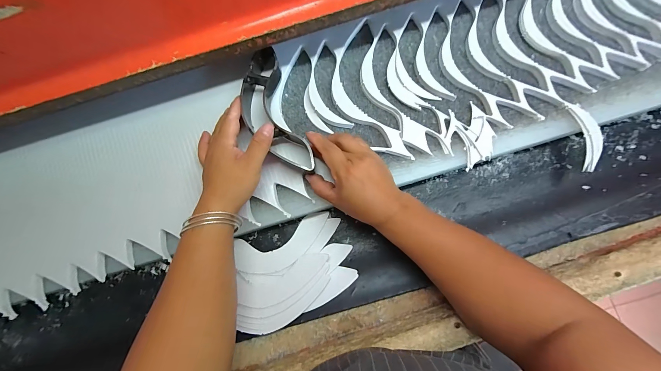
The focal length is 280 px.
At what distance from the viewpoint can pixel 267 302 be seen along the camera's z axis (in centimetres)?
37.2

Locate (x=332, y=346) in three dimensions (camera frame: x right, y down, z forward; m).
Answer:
(0.002, 0.205, 0.356)

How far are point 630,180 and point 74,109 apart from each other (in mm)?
764

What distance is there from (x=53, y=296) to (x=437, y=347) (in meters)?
0.53

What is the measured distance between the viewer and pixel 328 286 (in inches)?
14.97

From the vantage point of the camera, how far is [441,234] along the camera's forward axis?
12.03 inches

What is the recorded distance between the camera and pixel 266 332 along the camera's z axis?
35.8 cm

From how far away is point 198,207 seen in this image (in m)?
0.32

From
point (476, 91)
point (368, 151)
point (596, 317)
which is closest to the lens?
point (596, 317)

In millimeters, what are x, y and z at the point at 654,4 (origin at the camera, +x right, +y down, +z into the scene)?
(463, -258, 401)

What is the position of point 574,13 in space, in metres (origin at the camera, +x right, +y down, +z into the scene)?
(0.359, -0.252, 0.412)

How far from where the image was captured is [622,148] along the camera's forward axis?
0.41m

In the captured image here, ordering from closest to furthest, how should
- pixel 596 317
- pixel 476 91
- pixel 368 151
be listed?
1. pixel 596 317
2. pixel 368 151
3. pixel 476 91

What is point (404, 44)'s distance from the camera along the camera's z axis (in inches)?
16.50

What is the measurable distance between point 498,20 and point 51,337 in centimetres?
78.6

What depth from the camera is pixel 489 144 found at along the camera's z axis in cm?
38.3

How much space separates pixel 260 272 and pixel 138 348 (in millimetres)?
159

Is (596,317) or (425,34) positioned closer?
(596,317)

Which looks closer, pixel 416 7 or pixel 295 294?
pixel 295 294

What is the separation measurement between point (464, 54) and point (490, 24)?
0.06m

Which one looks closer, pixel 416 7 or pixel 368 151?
pixel 368 151

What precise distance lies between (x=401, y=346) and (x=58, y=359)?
465 millimetres

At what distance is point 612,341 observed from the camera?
0.713 feet
